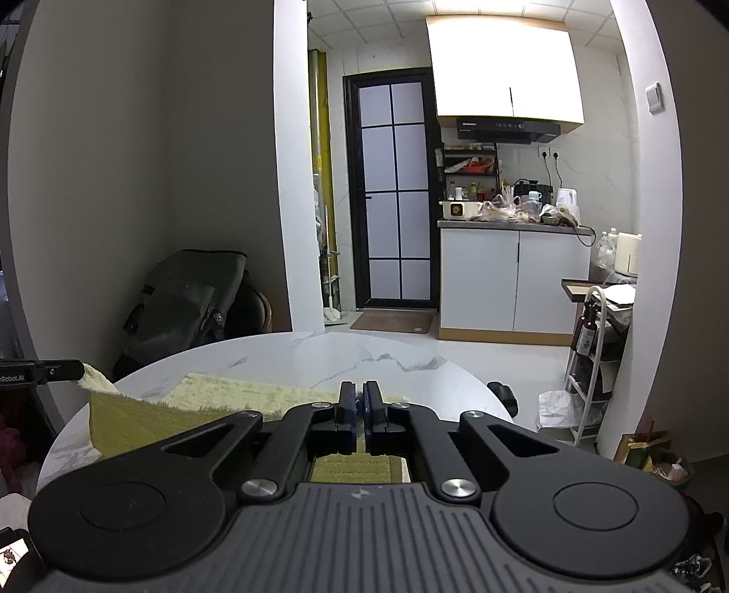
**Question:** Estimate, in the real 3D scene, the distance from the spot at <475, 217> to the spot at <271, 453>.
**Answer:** 6.9 feet

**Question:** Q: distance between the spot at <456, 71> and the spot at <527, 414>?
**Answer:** 6.7 feet

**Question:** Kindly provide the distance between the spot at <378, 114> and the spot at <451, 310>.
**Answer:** 5.3 feet

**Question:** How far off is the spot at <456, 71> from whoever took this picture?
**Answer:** 5.6 feet

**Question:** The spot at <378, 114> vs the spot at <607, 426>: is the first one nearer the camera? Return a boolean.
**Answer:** False

